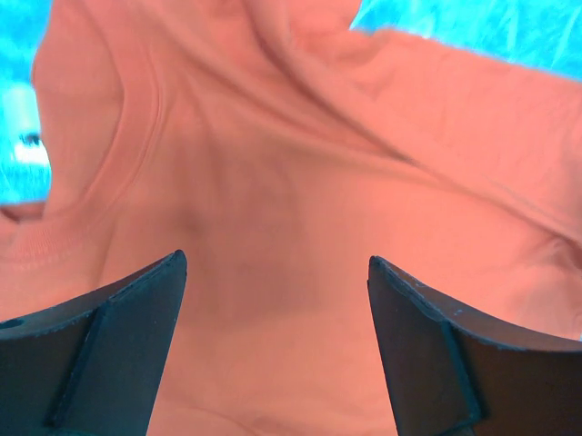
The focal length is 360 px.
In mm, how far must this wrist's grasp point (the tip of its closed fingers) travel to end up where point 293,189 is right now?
123

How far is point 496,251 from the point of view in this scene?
359 millimetres

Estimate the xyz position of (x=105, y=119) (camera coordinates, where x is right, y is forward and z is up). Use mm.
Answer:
(-111, 213, 61)

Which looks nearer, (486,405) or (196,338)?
(486,405)

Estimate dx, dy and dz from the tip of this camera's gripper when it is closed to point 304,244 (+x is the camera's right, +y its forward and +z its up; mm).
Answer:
(17, 125, -1)

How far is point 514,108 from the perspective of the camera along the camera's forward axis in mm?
341

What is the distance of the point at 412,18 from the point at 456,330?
0.287m

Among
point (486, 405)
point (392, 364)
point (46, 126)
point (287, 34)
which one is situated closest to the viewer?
point (486, 405)

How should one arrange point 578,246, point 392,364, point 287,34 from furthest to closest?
point 578,246, point 287,34, point 392,364

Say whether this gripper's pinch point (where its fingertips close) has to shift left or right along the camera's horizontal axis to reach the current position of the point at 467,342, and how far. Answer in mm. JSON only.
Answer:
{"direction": "right", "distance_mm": 39}

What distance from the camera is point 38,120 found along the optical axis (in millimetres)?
200

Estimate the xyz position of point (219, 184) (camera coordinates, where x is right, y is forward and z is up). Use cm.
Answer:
(-4.8, 24.4, 2.4)

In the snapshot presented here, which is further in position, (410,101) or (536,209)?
(536,209)

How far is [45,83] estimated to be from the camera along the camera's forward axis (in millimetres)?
199

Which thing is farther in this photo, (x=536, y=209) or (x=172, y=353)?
(x=536, y=209)

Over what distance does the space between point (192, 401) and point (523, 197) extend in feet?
1.192

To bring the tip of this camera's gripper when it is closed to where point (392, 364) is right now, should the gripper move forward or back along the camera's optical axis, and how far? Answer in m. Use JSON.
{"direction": "back", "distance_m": 0.034}

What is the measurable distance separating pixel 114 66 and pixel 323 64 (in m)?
0.140

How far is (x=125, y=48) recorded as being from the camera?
21.2cm

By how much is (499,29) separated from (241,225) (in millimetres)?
294

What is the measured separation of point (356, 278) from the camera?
0.297 meters

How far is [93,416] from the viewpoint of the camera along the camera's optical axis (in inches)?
3.24

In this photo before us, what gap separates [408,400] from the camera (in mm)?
99

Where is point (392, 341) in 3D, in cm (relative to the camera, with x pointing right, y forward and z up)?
(3.3, 11.5, -3.9)

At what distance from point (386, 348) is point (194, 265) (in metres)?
0.158

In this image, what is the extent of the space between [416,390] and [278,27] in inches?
9.29

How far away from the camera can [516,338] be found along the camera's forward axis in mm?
67
